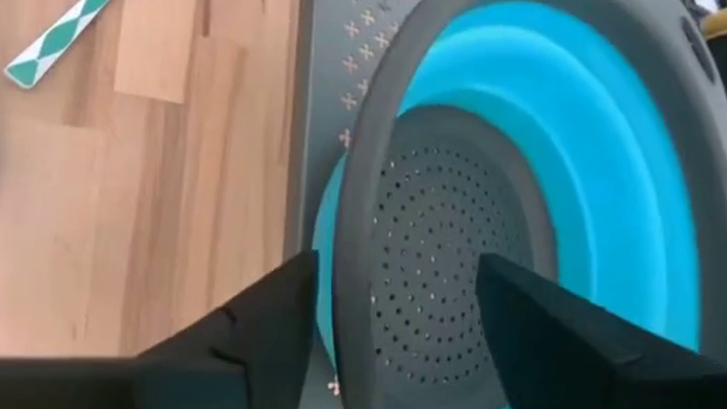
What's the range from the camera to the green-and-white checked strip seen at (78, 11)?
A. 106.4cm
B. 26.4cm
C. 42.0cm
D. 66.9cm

B

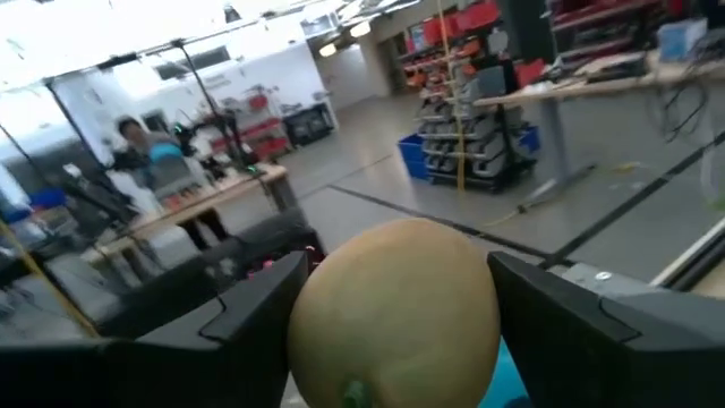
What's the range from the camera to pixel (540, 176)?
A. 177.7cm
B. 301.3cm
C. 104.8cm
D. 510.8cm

B

